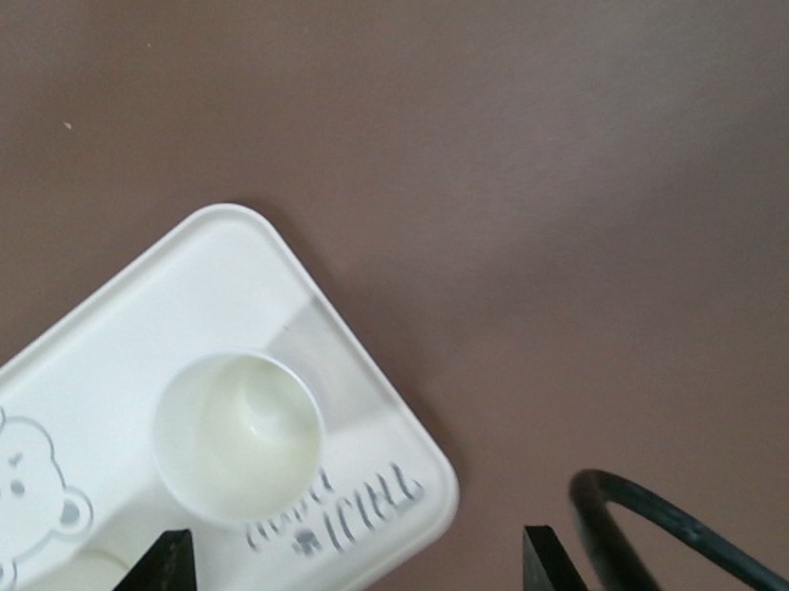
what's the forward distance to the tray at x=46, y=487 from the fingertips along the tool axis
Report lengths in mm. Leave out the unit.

165

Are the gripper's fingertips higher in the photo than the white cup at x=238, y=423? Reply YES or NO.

NO.

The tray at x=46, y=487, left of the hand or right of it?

left

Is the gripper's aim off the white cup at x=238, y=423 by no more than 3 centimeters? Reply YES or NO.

NO.

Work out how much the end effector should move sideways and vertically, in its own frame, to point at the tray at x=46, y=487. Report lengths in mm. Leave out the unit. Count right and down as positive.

(-196, 53)

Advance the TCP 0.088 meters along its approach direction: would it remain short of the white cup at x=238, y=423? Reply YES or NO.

YES.

